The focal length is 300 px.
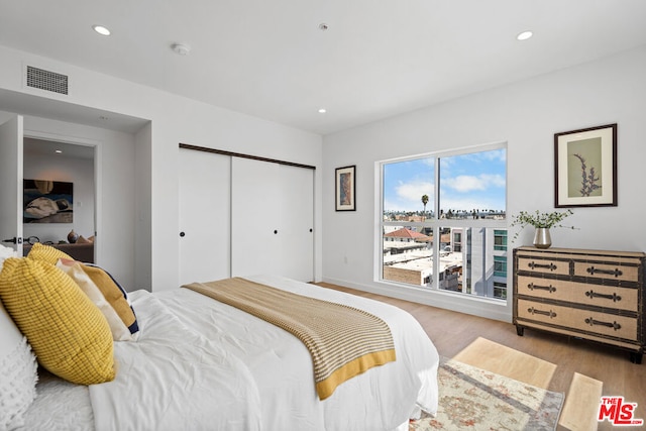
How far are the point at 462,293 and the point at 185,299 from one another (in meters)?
3.26

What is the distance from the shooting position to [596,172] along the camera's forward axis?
281 cm

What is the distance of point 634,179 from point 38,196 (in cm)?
897

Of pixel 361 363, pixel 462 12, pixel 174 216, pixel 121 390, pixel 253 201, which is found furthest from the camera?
pixel 253 201

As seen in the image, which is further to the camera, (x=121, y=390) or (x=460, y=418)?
(x=460, y=418)

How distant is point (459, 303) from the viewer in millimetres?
3666

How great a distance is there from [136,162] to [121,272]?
140 centimetres

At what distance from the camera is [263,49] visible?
105 inches

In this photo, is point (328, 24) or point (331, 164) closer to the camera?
point (328, 24)

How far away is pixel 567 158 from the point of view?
2945mm

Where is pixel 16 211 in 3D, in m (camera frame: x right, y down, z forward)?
(-2.64, -0.03, 2.61)

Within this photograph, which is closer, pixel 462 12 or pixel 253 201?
pixel 462 12

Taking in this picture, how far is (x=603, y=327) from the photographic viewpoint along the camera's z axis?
96.7 inches

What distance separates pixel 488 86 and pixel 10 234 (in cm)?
489

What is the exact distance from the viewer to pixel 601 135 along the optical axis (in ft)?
9.11

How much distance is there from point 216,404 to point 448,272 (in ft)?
11.8

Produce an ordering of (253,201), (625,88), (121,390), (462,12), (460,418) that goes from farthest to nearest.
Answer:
(253,201)
(625,88)
(462,12)
(460,418)
(121,390)

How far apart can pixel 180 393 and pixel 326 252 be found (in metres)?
4.35

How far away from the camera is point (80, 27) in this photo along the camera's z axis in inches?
92.7

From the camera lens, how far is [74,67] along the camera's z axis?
292 centimetres

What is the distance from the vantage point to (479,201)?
3699 millimetres

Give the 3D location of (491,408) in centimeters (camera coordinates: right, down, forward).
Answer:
(98, 113, 178)

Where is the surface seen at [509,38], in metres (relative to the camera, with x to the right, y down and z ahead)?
(1.53, -1.45, 2.49)
